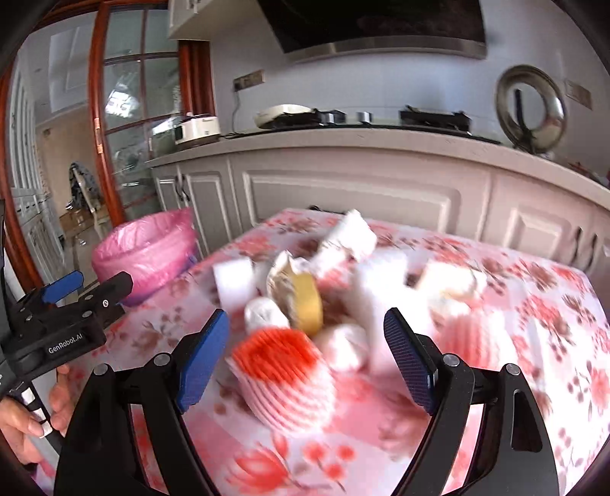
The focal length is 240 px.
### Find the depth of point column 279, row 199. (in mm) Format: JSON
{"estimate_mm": 681}

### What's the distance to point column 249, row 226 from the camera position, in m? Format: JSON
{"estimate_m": 0.817}

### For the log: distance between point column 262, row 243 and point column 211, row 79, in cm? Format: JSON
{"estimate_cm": 154.4}

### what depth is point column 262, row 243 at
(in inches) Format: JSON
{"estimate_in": 18.2}

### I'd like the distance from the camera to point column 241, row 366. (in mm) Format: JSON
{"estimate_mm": 164}

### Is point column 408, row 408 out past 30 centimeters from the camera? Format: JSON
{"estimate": false}

